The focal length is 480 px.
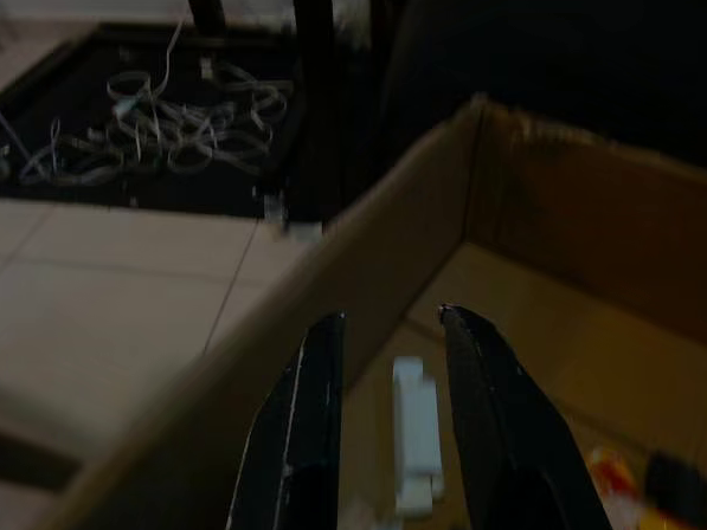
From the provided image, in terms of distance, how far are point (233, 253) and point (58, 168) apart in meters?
0.590

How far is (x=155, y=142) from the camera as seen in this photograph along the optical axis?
4.247 feet

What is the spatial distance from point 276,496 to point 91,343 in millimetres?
996

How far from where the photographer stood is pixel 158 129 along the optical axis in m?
1.321

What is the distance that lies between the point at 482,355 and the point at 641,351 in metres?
0.417

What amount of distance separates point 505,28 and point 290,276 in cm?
27.5

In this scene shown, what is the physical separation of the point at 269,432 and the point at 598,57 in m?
0.402

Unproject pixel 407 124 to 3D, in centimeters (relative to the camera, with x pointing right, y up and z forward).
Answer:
(5.1, 13.2, 44.9)

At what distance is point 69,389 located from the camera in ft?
2.857

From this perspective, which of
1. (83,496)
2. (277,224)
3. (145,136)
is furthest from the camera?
(145,136)

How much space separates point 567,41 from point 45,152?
1.358 metres

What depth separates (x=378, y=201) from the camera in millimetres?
338

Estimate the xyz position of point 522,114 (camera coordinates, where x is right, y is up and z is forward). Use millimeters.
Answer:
(141, 126, 396)

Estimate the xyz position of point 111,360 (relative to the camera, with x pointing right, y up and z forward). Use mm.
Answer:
(-450, -177, 900)

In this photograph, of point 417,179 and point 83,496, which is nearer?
point 83,496

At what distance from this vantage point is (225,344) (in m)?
0.264

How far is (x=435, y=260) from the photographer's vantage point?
483 mm

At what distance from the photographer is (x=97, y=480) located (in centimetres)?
22.0

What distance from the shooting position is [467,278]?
1.608 ft

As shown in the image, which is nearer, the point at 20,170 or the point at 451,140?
the point at 451,140

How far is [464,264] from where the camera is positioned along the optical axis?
0.503m

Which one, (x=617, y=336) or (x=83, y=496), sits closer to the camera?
(x=83, y=496)

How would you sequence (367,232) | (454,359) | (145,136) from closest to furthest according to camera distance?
(454,359), (367,232), (145,136)
